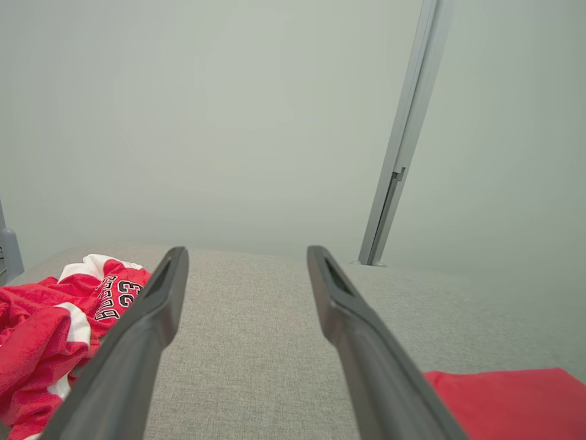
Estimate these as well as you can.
**Question:** Based on this photo, what's the distance between the surface at (312,185) and the surface at (247,288)? Answer in a sentence.
**Answer:** The vector from the surface at (312,185) to the surface at (247,288) has a length of 42.2 cm.

**Question:** Please estimate how far the surface at (527,29) lies from the surface at (18,65). Answer in a sentence.
**Answer:** The segment joining the surface at (527,29) and the surface at (18,65) has a length of 113.5 cm.

**Question:** Determine whether the surface at (18,65) or the surface at (544,221) is closer to the camera. Answer in a sentence.
**Answer:** Comparing how far the surface at (18,65) and the surface at (544,221) are from the camera, the nearer is the surface at (18,65).

**Question:** Is the surface at (12,59) more distant from the camera than 100 cm? Write 1 for yes and 0 for no.
**Answer:** 0

**Question:** Estimate the distance from the camera to the surface at (527,29). Answer in a sentence.
**Answer:** Looking through the camera, the surface at (527,29) is about 68.8 cm away.

